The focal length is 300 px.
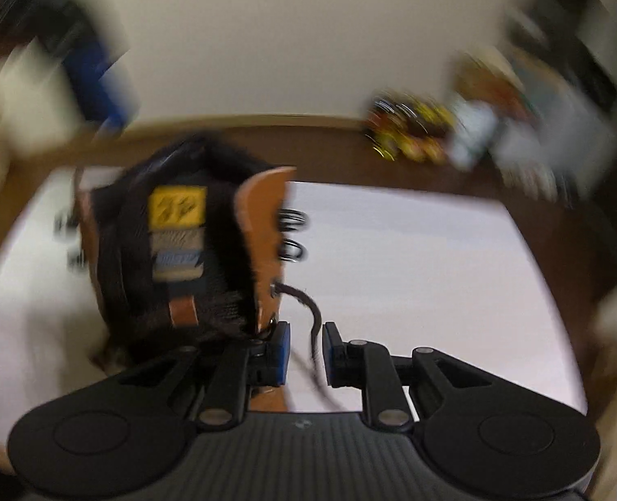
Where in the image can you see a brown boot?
(181, 252)

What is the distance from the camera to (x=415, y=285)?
1.056ft

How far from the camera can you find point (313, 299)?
0.291 metres

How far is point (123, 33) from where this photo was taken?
105.2 centimetres

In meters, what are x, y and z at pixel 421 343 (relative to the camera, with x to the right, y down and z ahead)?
(0.114, 0.092, 0.279)

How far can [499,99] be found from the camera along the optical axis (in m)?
1.382

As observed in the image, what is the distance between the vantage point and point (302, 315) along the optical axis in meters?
0.279

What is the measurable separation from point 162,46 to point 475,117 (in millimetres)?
1820

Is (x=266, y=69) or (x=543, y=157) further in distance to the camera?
(x=543, y=157)

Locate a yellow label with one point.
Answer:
(177, 208)

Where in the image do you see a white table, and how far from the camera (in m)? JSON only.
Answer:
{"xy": [425, 268], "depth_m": 0.340}

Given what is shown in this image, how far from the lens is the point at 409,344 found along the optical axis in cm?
27.7

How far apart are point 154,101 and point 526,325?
6.259ft

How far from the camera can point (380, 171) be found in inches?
60.97

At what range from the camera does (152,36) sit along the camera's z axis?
1120 millimetres

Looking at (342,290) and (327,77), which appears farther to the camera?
(327,77)

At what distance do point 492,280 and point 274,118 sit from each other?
163.8 cm

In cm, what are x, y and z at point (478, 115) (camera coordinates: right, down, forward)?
(102.8, -82.8, 148.6)

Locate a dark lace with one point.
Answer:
(313, 313)

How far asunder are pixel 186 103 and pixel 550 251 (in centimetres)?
242.1

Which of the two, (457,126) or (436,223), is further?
(457,126)
